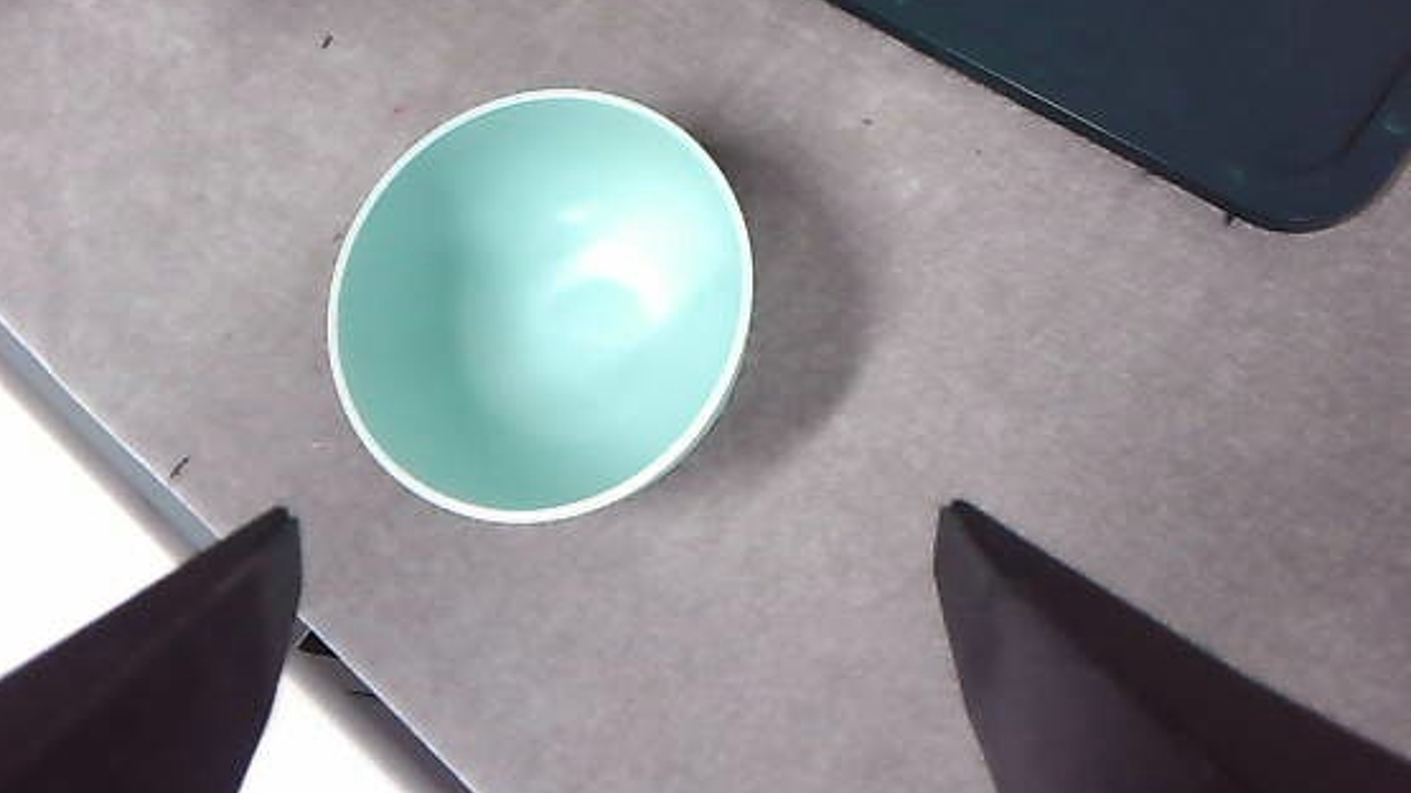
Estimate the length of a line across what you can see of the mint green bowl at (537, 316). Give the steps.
Actual span ≈ 12.3 cm
Edges: (540, 92), (540, 519)
Span in pixels = 519 - 92 = 427 px
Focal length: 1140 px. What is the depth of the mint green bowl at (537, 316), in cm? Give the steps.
Depth = focal length · actual span / span in pixels = 1140 · 12.3 / 427 = 32.8 cm
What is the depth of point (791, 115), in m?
0.36
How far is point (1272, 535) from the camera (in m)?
0.29
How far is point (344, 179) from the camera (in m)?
0.40
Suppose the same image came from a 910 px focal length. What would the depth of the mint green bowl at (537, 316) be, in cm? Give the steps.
Depth = focal length · actual span / span in pixels = 910 · 12.3 / 427 = 26.2 cm
